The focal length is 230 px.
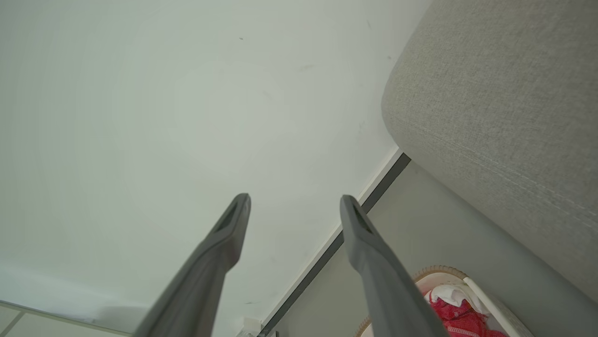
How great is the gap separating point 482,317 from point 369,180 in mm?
479

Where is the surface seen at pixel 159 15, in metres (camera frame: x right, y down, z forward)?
(-0.311, -0.381, 0.486)

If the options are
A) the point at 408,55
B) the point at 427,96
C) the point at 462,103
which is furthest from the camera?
the point at 408,55

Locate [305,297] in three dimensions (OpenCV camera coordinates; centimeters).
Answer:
(2.5, 46.7, 96.1)

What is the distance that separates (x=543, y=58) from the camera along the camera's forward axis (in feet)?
0.521

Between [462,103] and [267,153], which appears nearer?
[462,103]

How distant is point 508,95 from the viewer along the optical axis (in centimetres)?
18.2

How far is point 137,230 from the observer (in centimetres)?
75.4

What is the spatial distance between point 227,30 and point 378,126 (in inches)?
18.23

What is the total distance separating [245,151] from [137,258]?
1.917 ft

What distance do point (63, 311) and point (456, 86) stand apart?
1.503 metres

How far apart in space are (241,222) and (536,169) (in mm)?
212

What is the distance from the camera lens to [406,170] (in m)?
0.740

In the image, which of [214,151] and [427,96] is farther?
[214,151]

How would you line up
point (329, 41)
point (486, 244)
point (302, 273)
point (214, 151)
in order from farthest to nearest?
point (302, 273) → point (214, 151) → point (329, 41) → point (486, 244)

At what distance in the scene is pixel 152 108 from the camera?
1.899 ft

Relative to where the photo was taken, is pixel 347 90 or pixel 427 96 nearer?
pixel 427 96

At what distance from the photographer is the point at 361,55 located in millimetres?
573

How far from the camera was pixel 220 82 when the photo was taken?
0.568m

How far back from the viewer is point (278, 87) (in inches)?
23.18

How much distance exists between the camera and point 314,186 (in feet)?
2.452

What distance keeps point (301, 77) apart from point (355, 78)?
14.4 cm

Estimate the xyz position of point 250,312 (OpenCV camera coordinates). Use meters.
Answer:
(-0.225, 0.577, 1.037)
